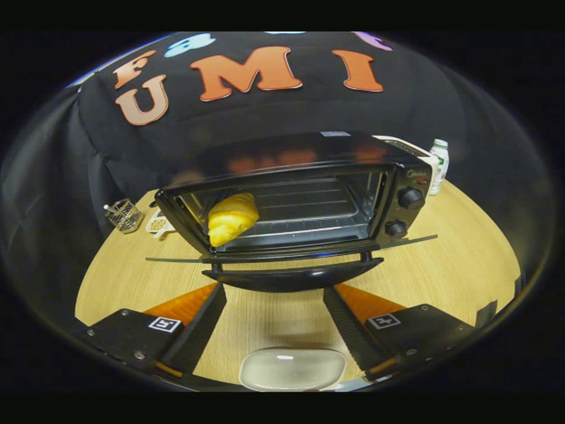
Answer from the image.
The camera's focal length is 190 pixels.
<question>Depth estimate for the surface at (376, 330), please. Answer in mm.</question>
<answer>67mm</answer>
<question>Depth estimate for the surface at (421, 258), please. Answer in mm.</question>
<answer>309mm</answer>
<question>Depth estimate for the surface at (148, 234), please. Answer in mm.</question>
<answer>462mm</answer>
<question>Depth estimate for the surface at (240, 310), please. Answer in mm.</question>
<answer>268mm</answer>
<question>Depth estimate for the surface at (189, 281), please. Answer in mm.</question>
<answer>322mm</answer>
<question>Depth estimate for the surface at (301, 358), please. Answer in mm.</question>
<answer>189mm</answer>
